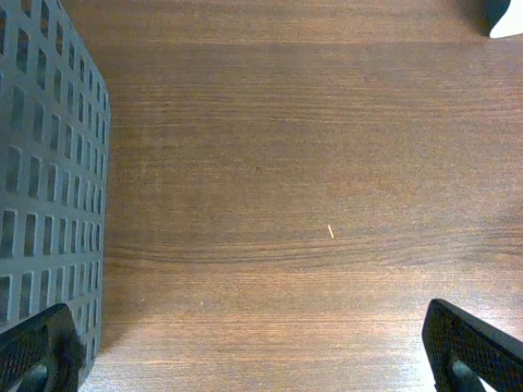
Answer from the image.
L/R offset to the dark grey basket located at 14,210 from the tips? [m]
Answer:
left by 0.142 m
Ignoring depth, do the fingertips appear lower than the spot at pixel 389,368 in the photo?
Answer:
no
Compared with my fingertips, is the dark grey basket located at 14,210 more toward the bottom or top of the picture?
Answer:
top
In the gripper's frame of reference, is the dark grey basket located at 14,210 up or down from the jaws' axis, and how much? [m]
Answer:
down by 0.028 m
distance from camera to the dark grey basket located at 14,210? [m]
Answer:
0.210 m
